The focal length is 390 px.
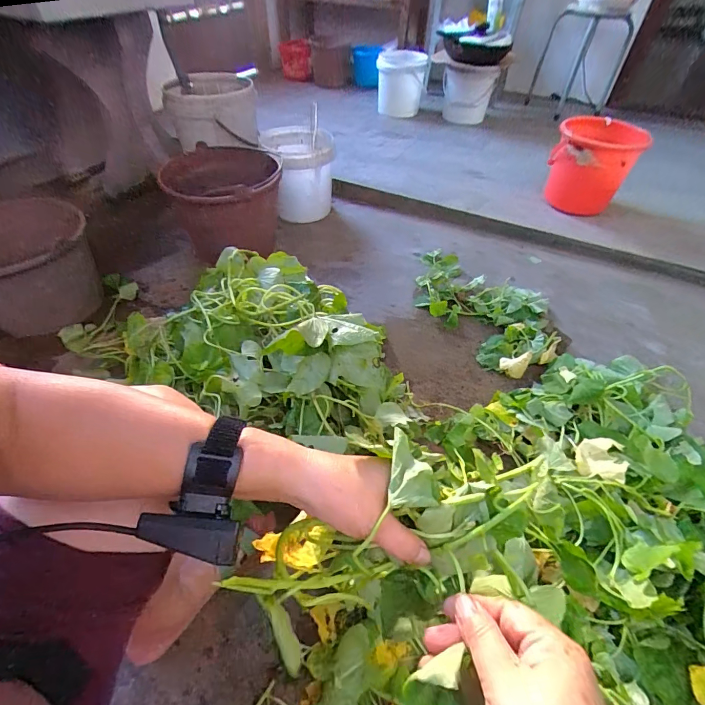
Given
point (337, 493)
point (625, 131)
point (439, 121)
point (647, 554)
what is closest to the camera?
point (337, 493)

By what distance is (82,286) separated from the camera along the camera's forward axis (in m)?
0.966

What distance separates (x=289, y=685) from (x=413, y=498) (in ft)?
1.478

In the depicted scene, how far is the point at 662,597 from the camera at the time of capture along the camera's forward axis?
0.506 metres

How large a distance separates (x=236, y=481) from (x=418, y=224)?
4.237 ft

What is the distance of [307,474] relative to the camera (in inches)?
10.81

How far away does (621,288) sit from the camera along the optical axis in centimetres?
116.7

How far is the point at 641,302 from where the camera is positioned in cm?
113.8

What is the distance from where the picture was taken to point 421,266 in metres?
1.240

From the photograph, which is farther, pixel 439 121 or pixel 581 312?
pixel 439 121

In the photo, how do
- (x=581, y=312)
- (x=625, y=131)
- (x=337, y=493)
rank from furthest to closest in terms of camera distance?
1. (x=625, y=131)
2. (x=581, y=312)
3. (x=337, y=493)

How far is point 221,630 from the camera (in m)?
0.576

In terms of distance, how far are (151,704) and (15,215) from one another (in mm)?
1088

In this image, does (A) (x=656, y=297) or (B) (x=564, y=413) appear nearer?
(B) (x=564, y=413)

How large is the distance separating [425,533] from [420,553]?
0.015m

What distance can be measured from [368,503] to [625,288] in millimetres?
1249

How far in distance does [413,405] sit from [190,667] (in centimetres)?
57.9

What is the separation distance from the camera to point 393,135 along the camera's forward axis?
1.876 m

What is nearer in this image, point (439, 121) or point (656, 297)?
point (656, 297)

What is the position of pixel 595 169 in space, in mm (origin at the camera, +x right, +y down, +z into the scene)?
(822, -619, 1303)

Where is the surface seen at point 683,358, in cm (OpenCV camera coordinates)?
(87.3, 1.6, 101.8)

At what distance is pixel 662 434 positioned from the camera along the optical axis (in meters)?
0.732

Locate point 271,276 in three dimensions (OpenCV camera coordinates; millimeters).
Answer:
(-150, -141, 713)
